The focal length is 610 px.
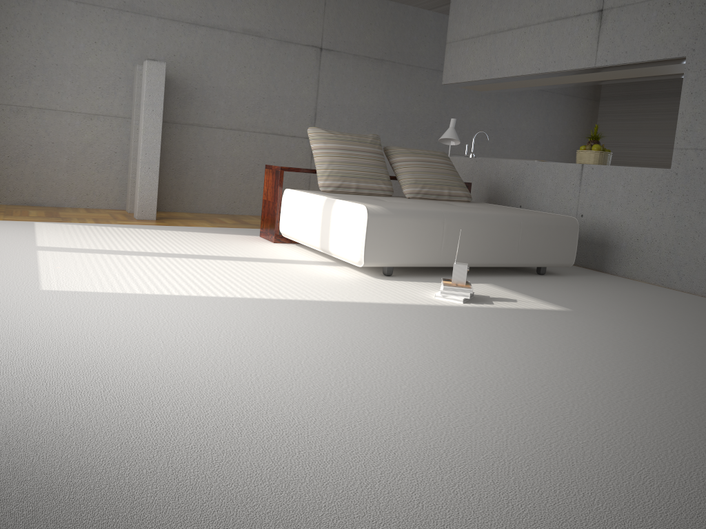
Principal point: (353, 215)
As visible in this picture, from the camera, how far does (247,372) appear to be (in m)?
2.27

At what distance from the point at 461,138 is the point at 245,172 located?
11.6 feet

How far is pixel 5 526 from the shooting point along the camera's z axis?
1253 millimetres

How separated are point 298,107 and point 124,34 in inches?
91.2

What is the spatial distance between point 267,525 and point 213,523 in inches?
4.6

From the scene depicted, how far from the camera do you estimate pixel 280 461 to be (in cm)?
162

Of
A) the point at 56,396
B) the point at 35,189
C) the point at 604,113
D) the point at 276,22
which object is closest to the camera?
the point at 56,396

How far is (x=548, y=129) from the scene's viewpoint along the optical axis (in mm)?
10359

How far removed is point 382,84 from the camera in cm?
875

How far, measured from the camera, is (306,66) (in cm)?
816

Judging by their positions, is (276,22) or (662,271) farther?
(276,22)

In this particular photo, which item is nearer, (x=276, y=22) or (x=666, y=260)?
(x=666, y=260)

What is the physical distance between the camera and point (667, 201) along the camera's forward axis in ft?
17.2

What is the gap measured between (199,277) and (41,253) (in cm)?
118

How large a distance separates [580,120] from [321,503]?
1038cm

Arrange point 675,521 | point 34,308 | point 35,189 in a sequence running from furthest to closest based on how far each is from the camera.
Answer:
point 35,189, point 34,308, point 675,521

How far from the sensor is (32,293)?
3.09 metres

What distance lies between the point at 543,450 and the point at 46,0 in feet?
22.7

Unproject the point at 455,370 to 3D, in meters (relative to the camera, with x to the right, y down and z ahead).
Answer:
(0.42, 0.64, 2.51)

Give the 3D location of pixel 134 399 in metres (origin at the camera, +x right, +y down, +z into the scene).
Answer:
(-0.69, 0.58, 1.93)

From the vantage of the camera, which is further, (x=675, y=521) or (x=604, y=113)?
(x=604, y=113)

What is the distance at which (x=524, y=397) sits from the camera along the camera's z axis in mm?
2277

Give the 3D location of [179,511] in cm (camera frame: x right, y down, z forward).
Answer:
(-39, 66, 136)
